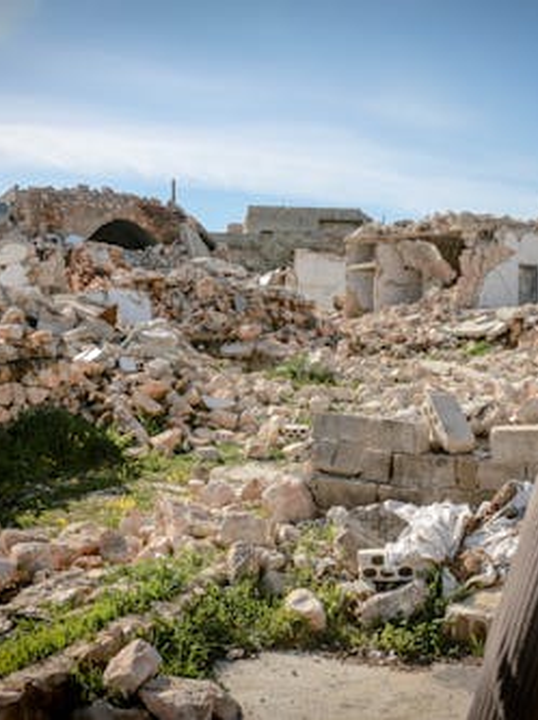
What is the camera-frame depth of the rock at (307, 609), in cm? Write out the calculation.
Opposite edges: (287, 593), (327, 626)
Real size across the view ≈ 28.5 cm
Size in the image = √((327 - 287)² + (626 - 593)²) = 52 px
Focal length ≈ 760 px
Distance = focal length × real size / size in the image = 760 × 28.5 / 52 = 416.5 cm
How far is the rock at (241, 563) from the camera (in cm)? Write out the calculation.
Opposite edges: (242, 542), (242, 580)
Real size across the view ≈ 23.1 cm
Size in the image = 580 - 542 = 38 px
Distance = focal length × real size / size in the image = 760 × 23.1 / 38 = 462.0 cm
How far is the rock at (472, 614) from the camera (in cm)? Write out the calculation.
Opposite edges: (445, 613), (495, 613)
Real size across the view ≈ 27.3 cm
Size in the image = 495 - 445 = 50 px
Distance = focal length × real size / size in the image = 760 × 27.3 / 50 = 415.0 cm
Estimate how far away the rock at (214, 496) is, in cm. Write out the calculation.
Opposite edges: (199, 494), (234, 494)
Real size across the view ≈ 30.2 cm
Size in the image = 234 - 199 = 35 px
Distance = focal length × real size / size in the image = 760 × 30.2 / 35 = 655.8 cm
